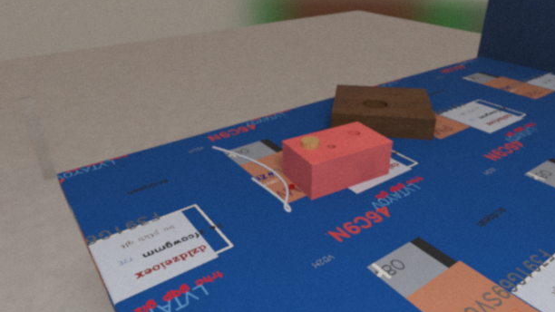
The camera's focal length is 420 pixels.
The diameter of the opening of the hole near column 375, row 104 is 5.2 cm.
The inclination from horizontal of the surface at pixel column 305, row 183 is 90°.
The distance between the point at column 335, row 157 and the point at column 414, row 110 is 28.9 cm.
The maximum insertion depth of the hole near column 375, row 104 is 0.8 cm.
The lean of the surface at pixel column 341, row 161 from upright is 1°.
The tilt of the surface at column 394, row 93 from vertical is 90°.
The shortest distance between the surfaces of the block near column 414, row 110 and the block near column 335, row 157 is 7.2 cm.
